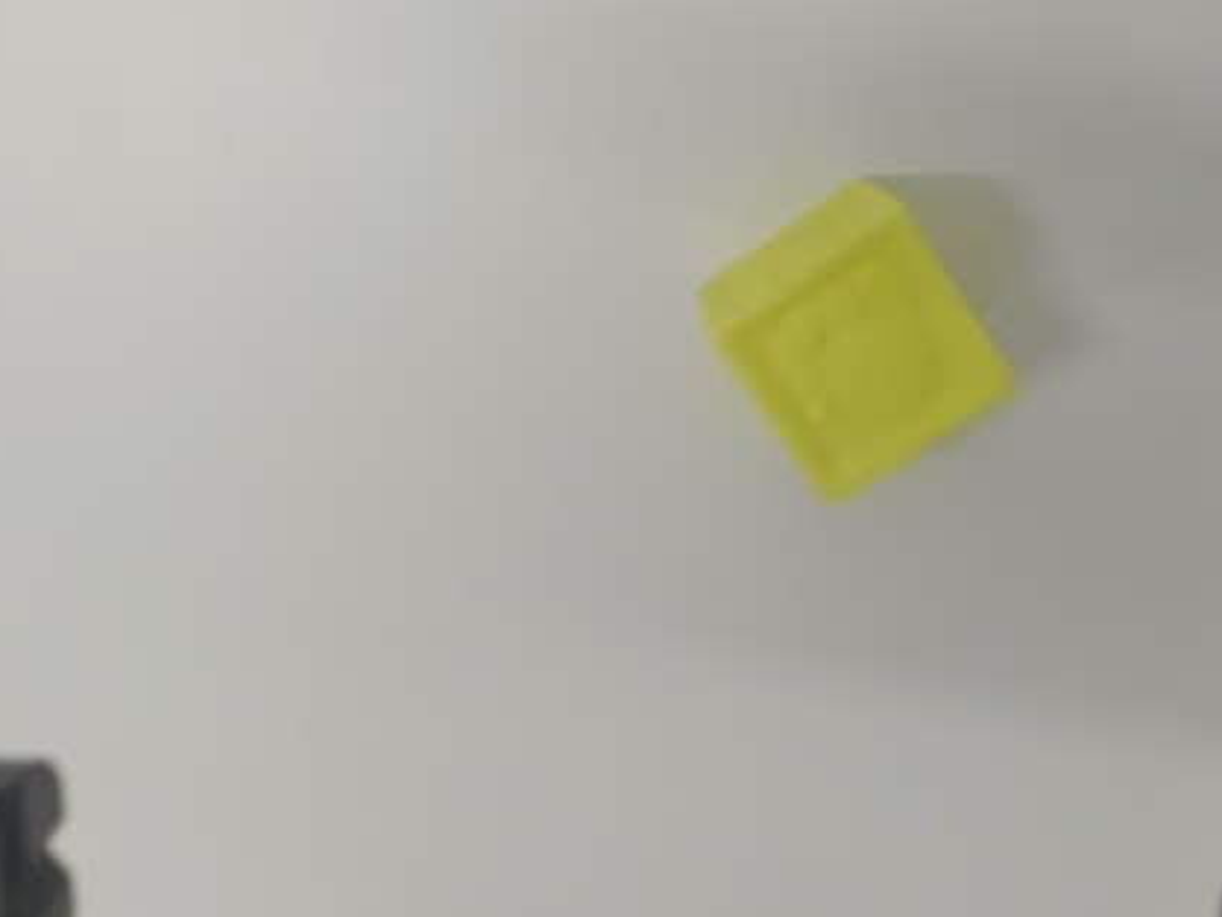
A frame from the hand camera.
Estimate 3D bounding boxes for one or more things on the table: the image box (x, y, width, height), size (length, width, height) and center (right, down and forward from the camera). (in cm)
yellow cube: [700, 182, 311, 319]; [5.9, 5.3, 4.9]; [5.9, -3.3, 37.1] cm

